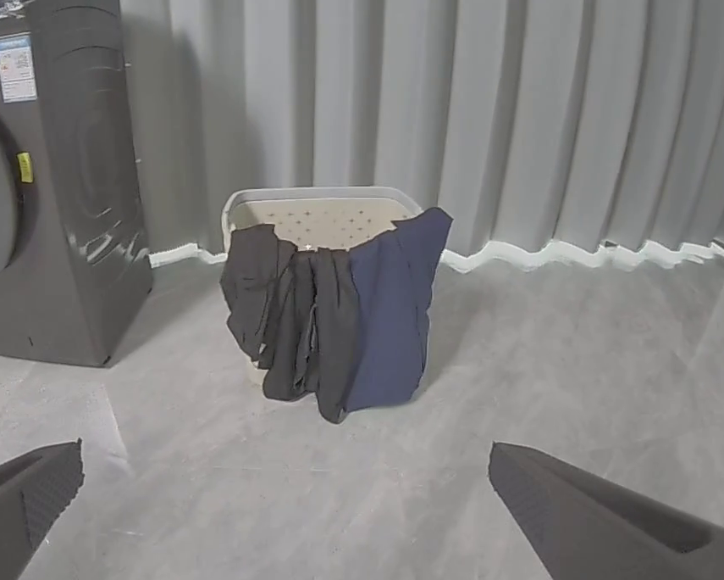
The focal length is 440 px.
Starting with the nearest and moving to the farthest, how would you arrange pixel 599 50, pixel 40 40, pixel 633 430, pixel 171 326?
pixel 40 40, pixel 633 430, pixel 171 326, pixel 599 50

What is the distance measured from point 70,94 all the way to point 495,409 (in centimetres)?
103.5

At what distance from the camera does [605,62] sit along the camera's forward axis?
3.894ft

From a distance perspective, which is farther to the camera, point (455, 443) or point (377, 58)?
point (377, 58)

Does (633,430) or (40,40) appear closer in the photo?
(40,40)

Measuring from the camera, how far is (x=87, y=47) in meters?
0.671

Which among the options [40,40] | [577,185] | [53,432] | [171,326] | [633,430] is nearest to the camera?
[40,40]

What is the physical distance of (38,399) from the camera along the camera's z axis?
77.2 centimetres

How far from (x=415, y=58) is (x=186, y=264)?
92.1 cm

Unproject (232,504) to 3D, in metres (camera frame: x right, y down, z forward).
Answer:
(-0.198, 0.354, 0.671)

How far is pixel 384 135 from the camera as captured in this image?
1254 millimetres

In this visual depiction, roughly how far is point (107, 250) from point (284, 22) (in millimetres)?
725

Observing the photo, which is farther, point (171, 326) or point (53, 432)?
point (171, 326)

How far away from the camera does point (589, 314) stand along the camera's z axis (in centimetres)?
122.3

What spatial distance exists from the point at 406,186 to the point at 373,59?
38.1 cm

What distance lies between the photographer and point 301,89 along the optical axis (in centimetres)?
111.3

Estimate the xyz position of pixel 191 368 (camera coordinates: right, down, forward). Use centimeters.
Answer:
(-36.9, 18.1, 92.7)

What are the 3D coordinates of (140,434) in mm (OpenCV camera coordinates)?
(-406, 285, 754)

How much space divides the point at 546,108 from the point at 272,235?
0.988 meters

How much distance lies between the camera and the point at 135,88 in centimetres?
101.3

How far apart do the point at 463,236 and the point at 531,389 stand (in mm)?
586

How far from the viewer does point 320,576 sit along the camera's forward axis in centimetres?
59.0

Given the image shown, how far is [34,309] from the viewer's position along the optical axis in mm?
764
